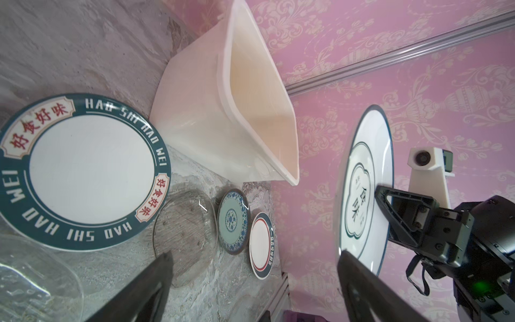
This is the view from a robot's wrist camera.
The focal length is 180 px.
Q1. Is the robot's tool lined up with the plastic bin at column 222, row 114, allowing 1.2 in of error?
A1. no

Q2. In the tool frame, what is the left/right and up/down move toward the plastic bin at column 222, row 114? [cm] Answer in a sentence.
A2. It's 4.3 cm left and 2.9 cm up in the gripper's frame.

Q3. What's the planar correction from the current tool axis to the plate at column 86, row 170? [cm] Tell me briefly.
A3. It's 21.0 cm left and 2.6 cm down.

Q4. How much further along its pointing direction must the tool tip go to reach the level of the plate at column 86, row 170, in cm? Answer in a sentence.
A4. Depth-wise, along the approach, the plate at column 86, row 170 lies in front of the fingers by 13.1 cm.

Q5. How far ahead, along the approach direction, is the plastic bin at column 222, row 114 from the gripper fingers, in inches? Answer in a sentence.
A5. In the gripper's forward direction, the gap from the tips to the plastic bin at column 222, row 114 measures 6.8 in.

